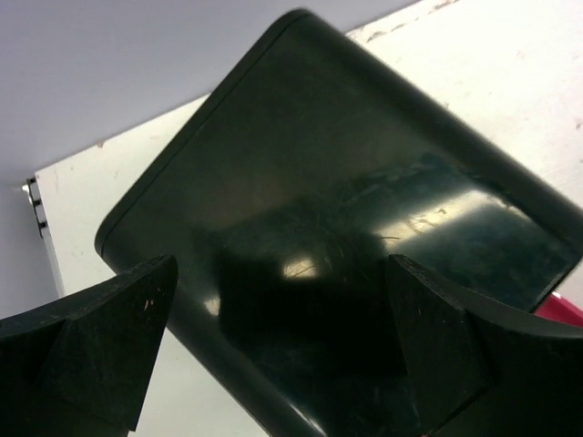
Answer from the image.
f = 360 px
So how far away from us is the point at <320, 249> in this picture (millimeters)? 172
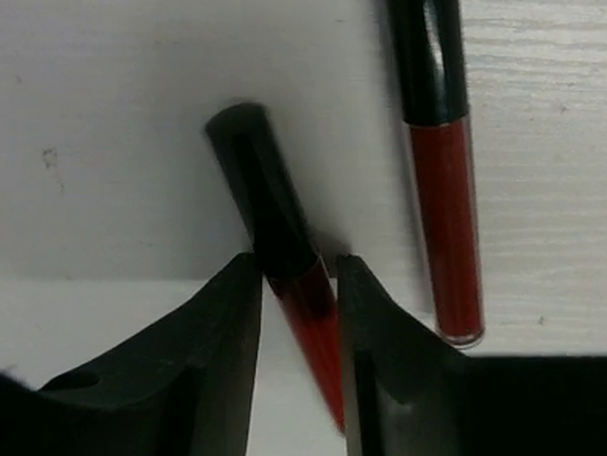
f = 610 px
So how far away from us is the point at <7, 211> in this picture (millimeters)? 141
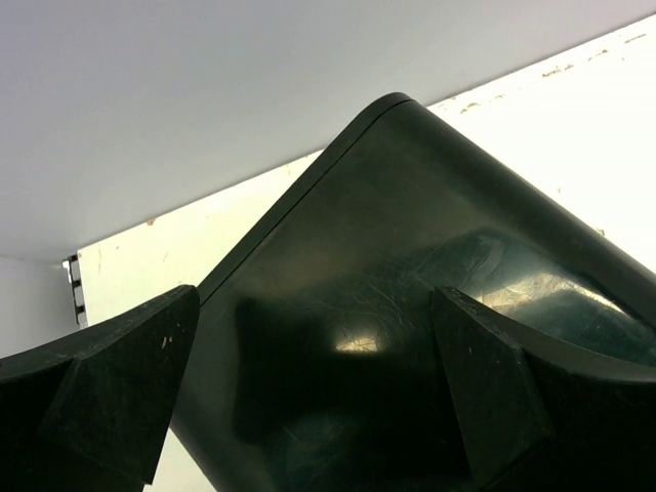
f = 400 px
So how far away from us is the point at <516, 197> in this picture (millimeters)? 158
